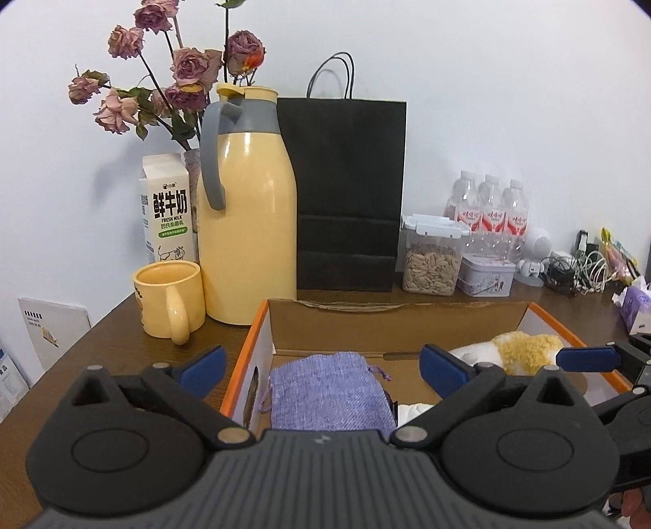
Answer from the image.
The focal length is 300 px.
> Could you estimate how far the seed jar near column 431, row 256 is from the camera in mm?
497
> How far is the small tin near column 484, row 275 to the yellow mug near column 169, row 299 in mm?
508
> From the camera's point of view, which is nearer: the small tin near column 484, row 275 or the surface at column 543, row 356?
surface at column 543, row 356
> what is distance of the black paper bag near column 346, row 195 to the camera
Report lengths in mm.
488
